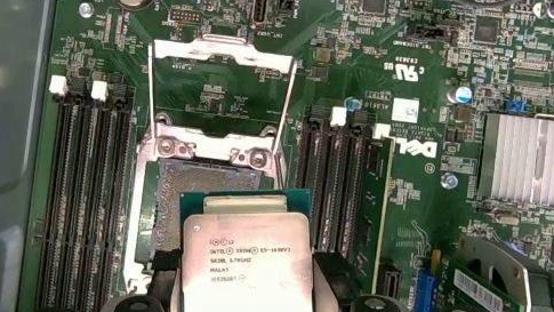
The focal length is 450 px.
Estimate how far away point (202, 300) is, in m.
0.142
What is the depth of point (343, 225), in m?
0.226
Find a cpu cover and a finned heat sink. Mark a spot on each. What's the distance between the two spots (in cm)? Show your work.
Cpu cover: pixel (223, 49), depth ~ 22.8 cm
Finned heat sink: pixel (535, 160), depth ~ 21.5 cm
Offset in the image plane ~ 15.9 cm
Depth offset = 22.8 - 21.5 = 1.3 cm
Total distance = sqrt(offset in the image plane**2 + depth offset**2) = sqrt(15.9**2 + 1.3**2) = 16.0 cm
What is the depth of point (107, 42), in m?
0.234
